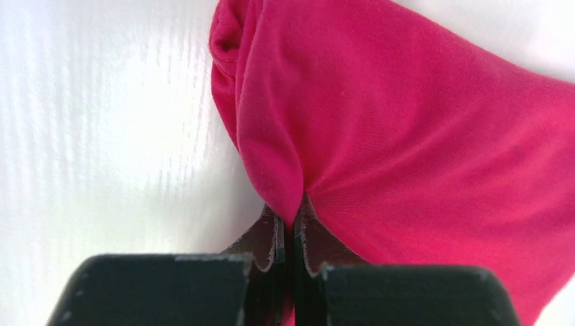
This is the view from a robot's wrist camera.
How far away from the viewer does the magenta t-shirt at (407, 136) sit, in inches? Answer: 5 inches.
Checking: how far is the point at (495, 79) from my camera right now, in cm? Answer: 14 centimetres.
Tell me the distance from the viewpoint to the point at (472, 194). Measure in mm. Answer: 152 millimetres.
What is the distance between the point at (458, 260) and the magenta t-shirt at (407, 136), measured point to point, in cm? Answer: 9 centimetres.
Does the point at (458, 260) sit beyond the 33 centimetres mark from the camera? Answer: No.
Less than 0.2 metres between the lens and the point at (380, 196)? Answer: Yes.
